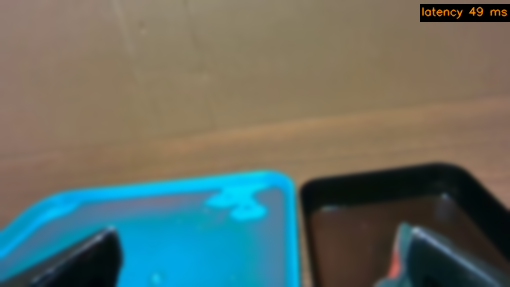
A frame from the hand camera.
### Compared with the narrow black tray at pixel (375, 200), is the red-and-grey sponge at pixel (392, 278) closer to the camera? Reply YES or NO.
YES

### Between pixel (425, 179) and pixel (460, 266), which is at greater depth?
pixel (425, 179)

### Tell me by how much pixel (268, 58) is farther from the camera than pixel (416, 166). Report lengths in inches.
approximately 9.1 inches

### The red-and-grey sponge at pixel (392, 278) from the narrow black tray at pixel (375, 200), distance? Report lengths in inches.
approximately 4.9 inches

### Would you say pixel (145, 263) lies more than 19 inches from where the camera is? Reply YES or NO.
NO

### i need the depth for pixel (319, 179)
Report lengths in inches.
approximately 14.0 inches

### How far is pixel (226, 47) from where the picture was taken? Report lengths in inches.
approximately 22.7 inches

